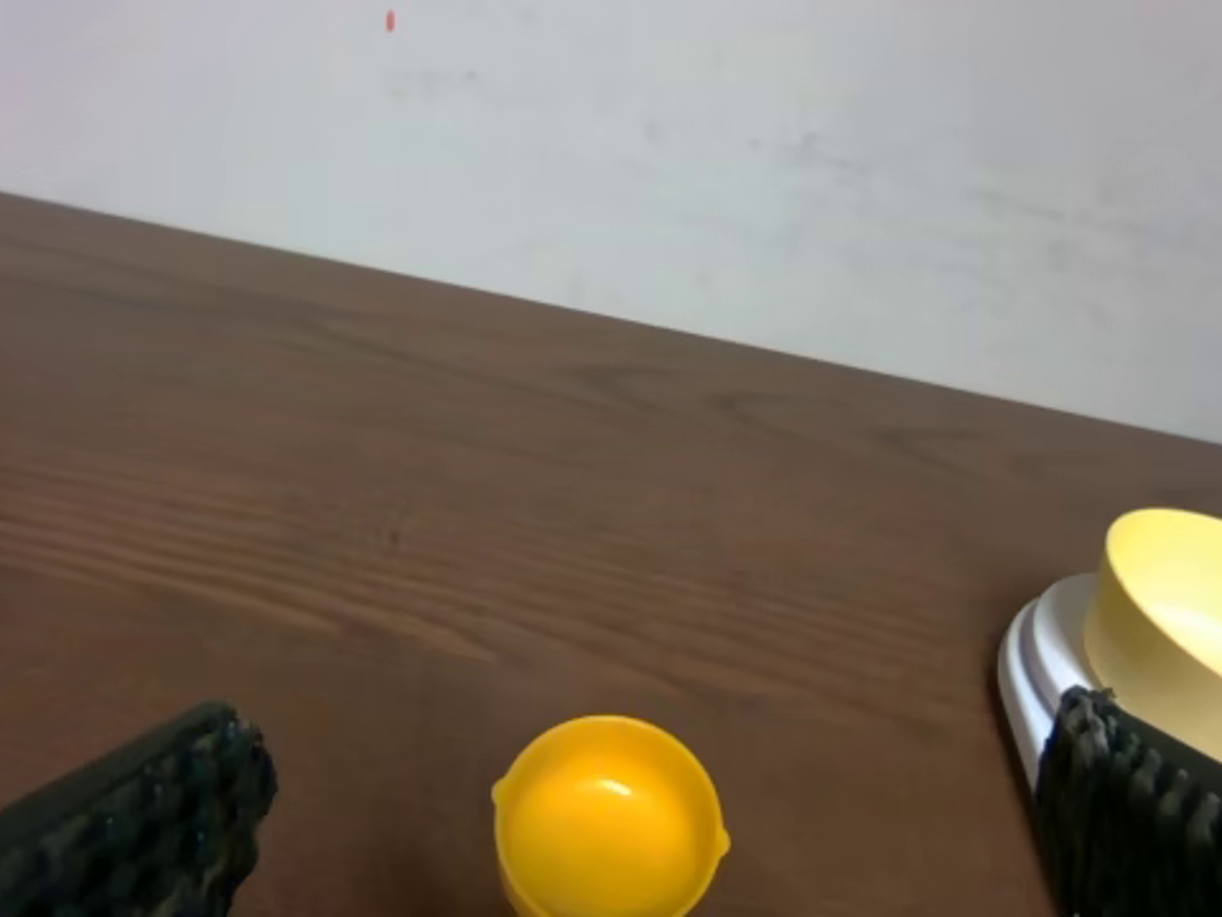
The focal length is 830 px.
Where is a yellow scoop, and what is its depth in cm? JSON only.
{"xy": [612, 839], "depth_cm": 25.2}
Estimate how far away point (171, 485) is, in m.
0.36
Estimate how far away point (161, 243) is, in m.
0.56
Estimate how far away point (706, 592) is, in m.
0.37
